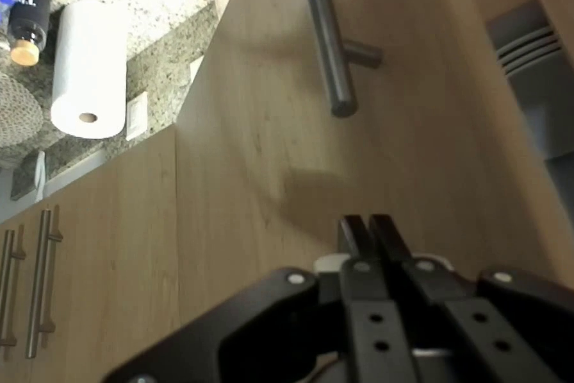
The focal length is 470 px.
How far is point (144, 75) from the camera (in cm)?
116.8
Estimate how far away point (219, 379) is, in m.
0.09
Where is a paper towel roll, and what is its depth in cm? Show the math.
Position in the image: (89, 108)
Endpoints: (88, 138), (89, 0)
Apparent size = √((89 - 88)² + (138 - 0)²) = 138 px
Physical size ≈ 31.5 cm
Depth = focal length × physical size / apparent size = 470 × 31.5 / 138 = 107.3 cm
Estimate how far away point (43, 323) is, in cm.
61.0
